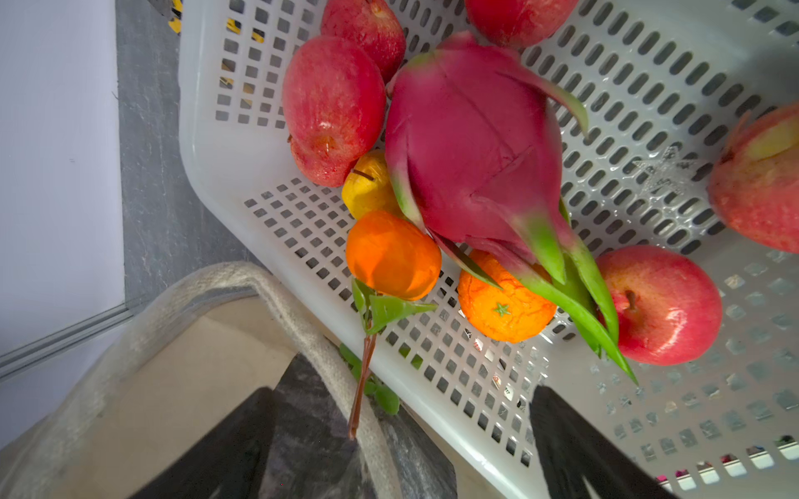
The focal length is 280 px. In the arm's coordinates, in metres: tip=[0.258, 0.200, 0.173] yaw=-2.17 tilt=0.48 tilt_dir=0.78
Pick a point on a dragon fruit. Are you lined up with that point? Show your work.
Dragon fruit: pixel (471, 146)
Going straight down, the gripper lands at: (469, 276)
Gap right in the picture ≈ 0.001 m
Gap up in the picture ≈ 0.072 m
Picture right, in the arm's axes = (cos(yaw), sin(yaw)) = (cos(-2.17), sin(-2.17)) = (-0.564, -0.826)
Picture up, in the arm's axes = (-sin(yaw), cos(yaw)) = (0.826, -0.564)
Move = gap right * picture right + gap up * picture up = 0.001 * (-0.564, -0.826) + 0.072 * (0.826, -0.564) = (0.059, -0.041) m
Goal = tip + move = (0.258, 0.200) + (0.059, -0.041) = (0.317, 0.159) m
Distance to move = sqrt(0.059^2 + (-0.041)^2) = 0.072 m
Lined up (within 0.02 m)? 0.072 >= 0.02, so no
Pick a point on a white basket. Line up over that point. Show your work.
White basket: pixel (217, 142)
Going straight down, the gripper lands at: (469, 276)
Gap right in the picture ≈ -0.177 m
Gap up in the picture ≈ 0.069 m
Picture right, in the arm's axes = (cos(yaw), sin(yaw)) = (cos(-2.17), sin(-2.17)) = (-0.564, -0.826)
Picture up, in the arm's axes = (-sin(yaw), cos(yaw)) = (0.826, -0.564)
Move = gap right * picture right + gap up * picture up = -0.177 * (-0.564, -0.826) + 0.069 * (0.826, -0.564) = (0.157, 0.107) m
Goal = tip + move = (0.258, 0.200) + (0.157, 0.107) = (0.415, 0.307) m
Distance to move = sqrt(0.157^2 + 0.107^2) = 0.190 m
Lined up before moving (within 0.02 m)? 0.190 >= 0.02, so no
